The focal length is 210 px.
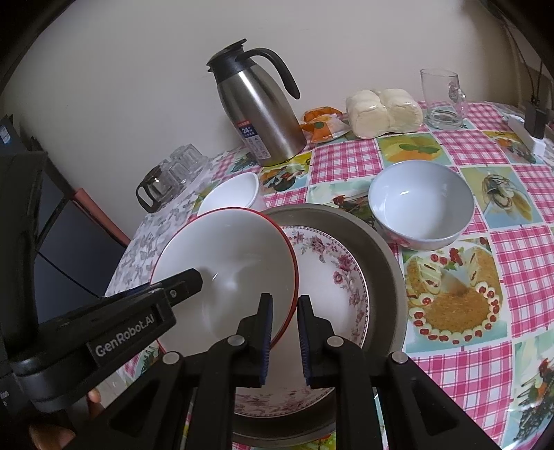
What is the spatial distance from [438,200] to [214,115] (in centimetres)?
63.5

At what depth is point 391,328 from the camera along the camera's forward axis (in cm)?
11.8

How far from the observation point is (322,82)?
1.378ft

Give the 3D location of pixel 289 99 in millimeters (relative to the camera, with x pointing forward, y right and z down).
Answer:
(472, 22, -385)

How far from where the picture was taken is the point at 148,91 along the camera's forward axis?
475mm

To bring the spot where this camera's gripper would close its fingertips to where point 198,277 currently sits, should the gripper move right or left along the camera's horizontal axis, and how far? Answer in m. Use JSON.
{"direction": "left", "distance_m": 0.061}

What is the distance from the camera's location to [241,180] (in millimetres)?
332

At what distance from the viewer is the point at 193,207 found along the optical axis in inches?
19.30

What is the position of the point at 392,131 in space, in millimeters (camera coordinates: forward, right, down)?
(318, 208, -210)

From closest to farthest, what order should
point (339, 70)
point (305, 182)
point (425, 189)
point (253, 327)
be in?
1. point (253, 327)
2. point (425, 189)
3. point (305, 182)
4. point (339, 70)

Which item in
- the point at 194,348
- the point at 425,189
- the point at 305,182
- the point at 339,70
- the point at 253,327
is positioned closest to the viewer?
the point at 253,327

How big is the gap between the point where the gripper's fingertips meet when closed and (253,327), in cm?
4.3

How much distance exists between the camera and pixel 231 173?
0.502m

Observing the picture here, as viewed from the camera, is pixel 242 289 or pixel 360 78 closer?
pixel 242 289

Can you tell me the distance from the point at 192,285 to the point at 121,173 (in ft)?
3.521

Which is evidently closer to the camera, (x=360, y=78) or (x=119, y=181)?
(x=360, y=78)

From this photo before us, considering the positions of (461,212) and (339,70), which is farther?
(339,70)

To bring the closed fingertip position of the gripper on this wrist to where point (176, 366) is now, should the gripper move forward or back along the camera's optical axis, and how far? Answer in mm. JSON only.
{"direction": "back", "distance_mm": 69}

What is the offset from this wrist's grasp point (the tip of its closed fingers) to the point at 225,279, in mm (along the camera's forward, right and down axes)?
(34, -45, -8)

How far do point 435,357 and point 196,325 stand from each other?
0.202m

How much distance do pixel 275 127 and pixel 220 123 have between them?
31.1cm

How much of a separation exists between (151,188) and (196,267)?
1.859 feet

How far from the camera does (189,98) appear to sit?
1.661 feet

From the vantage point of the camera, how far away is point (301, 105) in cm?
48.1

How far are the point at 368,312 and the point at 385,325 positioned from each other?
1.5 cm

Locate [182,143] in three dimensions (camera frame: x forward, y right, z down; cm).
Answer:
(64.7, -35.2, -36.1)

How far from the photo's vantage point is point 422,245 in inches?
5.92
